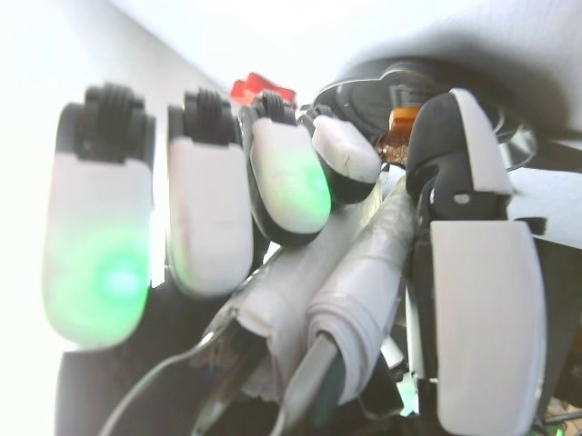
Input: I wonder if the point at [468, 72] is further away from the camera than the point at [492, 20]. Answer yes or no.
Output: Yes.
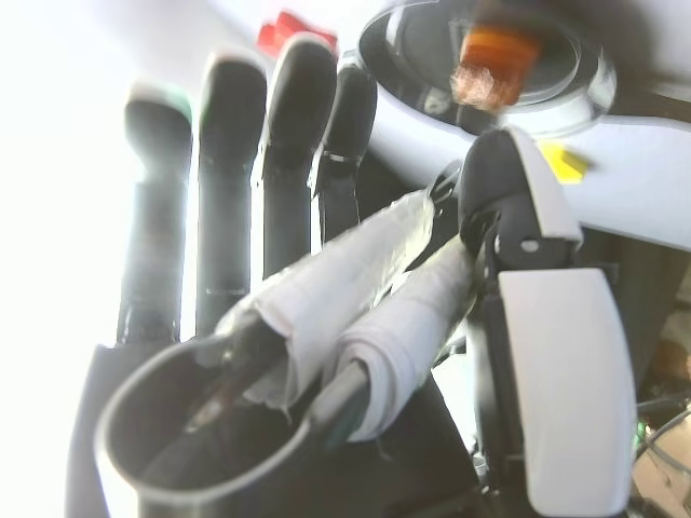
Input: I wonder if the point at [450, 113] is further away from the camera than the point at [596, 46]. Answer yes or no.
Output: Yes.
